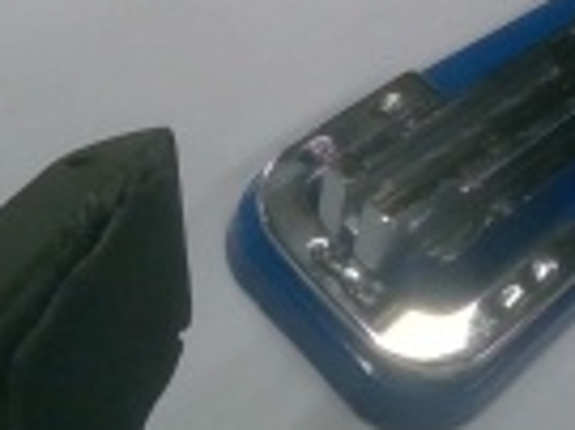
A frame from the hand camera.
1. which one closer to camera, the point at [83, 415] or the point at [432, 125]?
the point at [83, 415]
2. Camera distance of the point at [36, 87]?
approx. 19.8 cm
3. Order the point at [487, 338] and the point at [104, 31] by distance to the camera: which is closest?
the point at [487, 338]
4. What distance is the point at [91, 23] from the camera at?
approx. 20.7 cm
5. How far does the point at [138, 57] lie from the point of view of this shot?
approx. 20.3 cm
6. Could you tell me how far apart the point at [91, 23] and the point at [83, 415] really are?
approx. 14.3 cm
